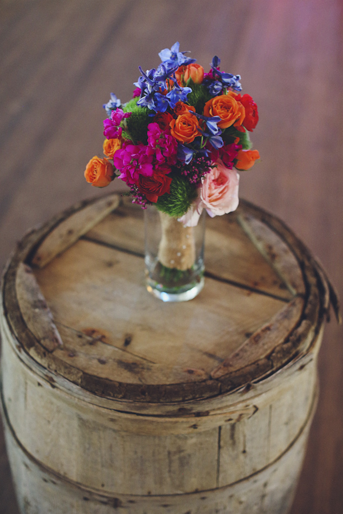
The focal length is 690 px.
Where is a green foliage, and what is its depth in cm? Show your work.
Location: (177, 196)
Opposite edges: (168, 214), (186, 178)
Size in pixels = sqrt((186 - 168)^2 + (214 - 178)^2) = 40 px
Real size: about 5.0 cm
Distance from the camera = focal length * real size / size in pixels = 690 * 5.0 / 40 = 86.2 cm
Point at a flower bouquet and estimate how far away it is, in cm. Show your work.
Location: (178, 161)
Opposite edges: (169, 300), (178, 44)
Size in pixels = sqrt((178 - 169)^2 + (300 - 44)^2) = 256 px
Real size: about 31.3 cm
Distance from the camera = focal length * real size / size in pixels = 690 * 31.3 / 256 = 84.4 cm
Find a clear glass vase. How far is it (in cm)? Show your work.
Location: (172, 256)
Opposite edges: (163, 212), (180, 300)
Size in pixels = sqrt((180 - 163)^2 + (300 - 212)^2) = 90 px
Real size: about 13.2 cm
Distance from the camera = focal length * real size / size in pixels = 690 * 13.2 / 90 = 101.2 cm
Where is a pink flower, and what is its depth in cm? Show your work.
Location: (214, 195)
Opposite edges: (188, 226), (235, 169)
Size in pixels = sqrt((235 - 188)^2 + (226 - 169)^2) = 74 px
Real size: about 9.1 cm
Distance from the camera = focal length * real size / size in pixels = 690 * 9.1 / 74 = 84.9 cm
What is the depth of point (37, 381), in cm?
89.5
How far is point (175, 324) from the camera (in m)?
0.99
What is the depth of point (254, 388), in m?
0.88
